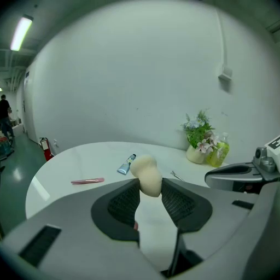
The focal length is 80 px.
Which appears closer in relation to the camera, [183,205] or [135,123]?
[183,205]

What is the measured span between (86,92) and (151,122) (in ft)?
2.09

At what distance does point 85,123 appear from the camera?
717 mm

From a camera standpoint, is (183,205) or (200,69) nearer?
(183,205)

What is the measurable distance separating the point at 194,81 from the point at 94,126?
2.715ft

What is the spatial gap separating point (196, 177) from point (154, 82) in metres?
0.58

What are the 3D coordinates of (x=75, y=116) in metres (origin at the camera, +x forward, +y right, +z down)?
(0.736, -0.666, -0.232)

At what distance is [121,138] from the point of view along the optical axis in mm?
645

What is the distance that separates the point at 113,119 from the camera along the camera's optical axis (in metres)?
0.62

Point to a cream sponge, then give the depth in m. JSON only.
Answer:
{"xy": [147, 175], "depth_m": 0.105}

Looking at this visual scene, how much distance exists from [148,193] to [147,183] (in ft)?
0.05

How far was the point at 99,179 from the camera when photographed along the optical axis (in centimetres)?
26.0

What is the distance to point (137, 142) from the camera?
61.3 centimetres

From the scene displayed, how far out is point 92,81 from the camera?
568 millimetres

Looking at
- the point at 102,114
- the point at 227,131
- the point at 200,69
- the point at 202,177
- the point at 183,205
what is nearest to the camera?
the point at 183,205

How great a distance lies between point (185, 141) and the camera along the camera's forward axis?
50.9 cm

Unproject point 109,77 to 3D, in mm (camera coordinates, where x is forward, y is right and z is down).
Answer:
(522, -237, -456)

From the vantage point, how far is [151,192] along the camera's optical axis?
97 mm
